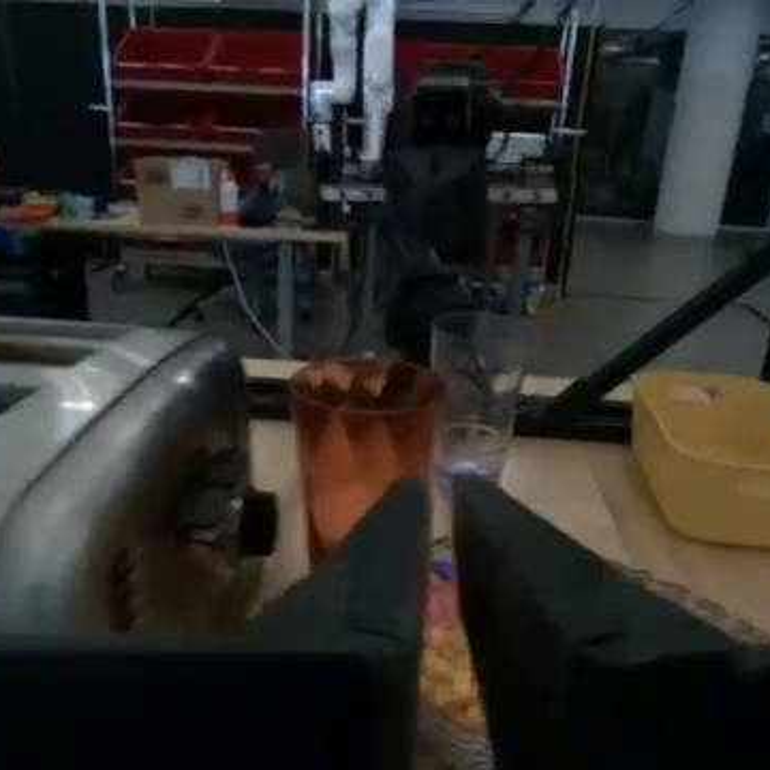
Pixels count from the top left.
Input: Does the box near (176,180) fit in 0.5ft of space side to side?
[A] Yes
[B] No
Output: B
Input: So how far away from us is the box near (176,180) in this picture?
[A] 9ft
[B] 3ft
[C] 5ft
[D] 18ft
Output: A
